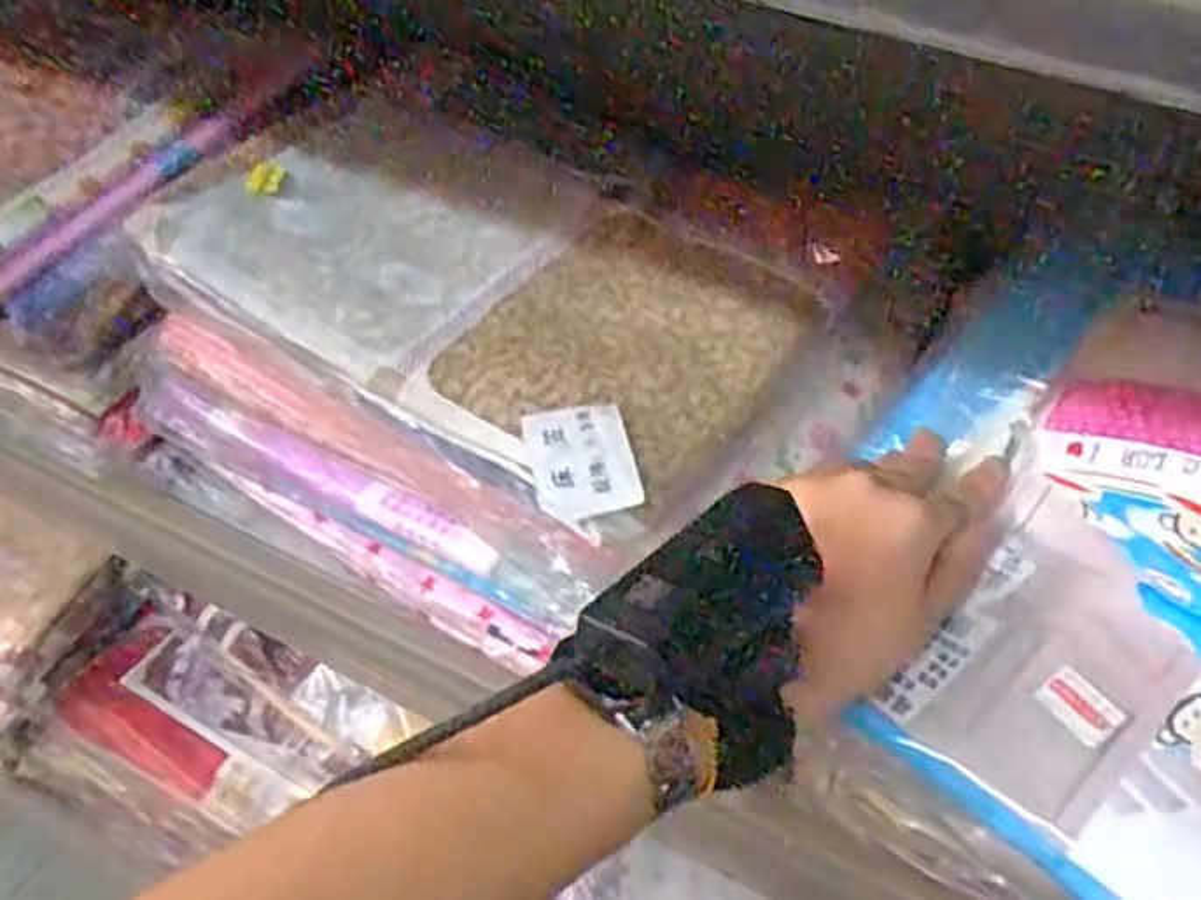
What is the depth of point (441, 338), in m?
0.458
